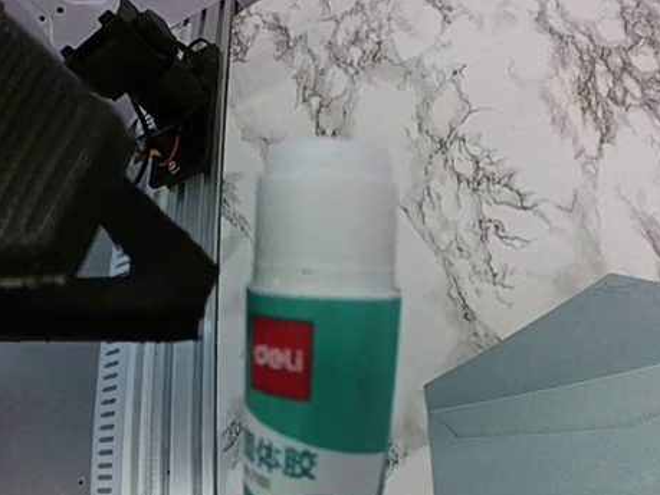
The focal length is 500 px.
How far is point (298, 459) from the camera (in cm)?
5.6
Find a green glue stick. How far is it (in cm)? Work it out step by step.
Pixel: (322, 292)
Opposite edges: (246, 401), (392, 405)
Span in pixels = sqrt((392 - 246)^2 + (405 - 401)^2) = 146 px
Physical span: about 1.7 cm
Distance = focal length * physical span / span in pixels = 500 * 1.7 / 146 = 5.8 cm
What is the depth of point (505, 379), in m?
0.245
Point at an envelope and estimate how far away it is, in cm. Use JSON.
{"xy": [594, 439], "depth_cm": 21.7}
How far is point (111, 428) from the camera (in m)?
0.383
